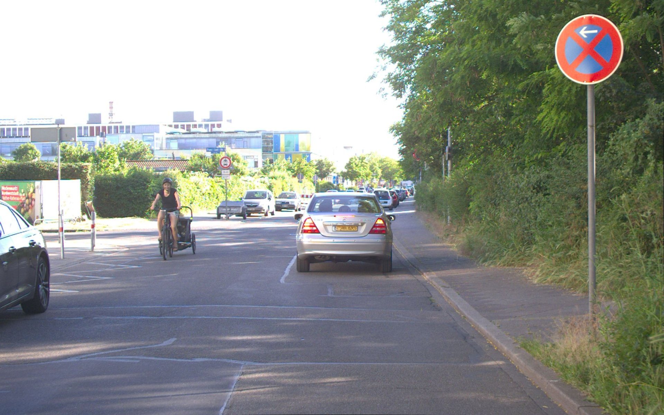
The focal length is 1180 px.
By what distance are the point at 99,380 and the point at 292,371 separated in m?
1.56

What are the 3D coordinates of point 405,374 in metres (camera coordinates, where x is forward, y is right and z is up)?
(9.70, 0.62, -1.39)

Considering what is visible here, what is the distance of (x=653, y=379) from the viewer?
7.86 metres

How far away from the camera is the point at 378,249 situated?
19.7m

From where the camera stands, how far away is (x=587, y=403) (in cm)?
822

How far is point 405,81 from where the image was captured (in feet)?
87.2

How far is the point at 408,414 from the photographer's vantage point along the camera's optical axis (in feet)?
26.4

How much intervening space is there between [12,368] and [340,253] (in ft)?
32.9

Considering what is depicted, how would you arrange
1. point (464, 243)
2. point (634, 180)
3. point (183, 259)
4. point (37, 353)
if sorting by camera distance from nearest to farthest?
point (37, 353) → point (634, 180) → point (183, 259) → point (464, 243)

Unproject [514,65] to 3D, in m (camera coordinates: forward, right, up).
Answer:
(18.54, 2.89, 2.14)

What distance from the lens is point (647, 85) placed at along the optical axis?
19496 millimetres

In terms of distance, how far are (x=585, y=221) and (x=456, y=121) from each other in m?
14.4

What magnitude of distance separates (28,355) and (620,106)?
39.4 ft

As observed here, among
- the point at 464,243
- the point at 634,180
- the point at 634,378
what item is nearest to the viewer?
the point at 634,378

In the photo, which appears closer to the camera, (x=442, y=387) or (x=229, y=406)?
(x=229, y=406)

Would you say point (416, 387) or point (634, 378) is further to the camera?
point (416, 387)

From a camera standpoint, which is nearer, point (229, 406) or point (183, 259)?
point (229, 406)

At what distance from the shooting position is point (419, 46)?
27.0 meters

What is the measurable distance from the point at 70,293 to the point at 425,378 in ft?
30.2

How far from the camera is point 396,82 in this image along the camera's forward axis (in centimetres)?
3010

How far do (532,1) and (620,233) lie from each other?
4192 mm

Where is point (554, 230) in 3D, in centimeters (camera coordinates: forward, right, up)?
(1903, 362, -44)

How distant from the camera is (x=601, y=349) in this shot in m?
9.94
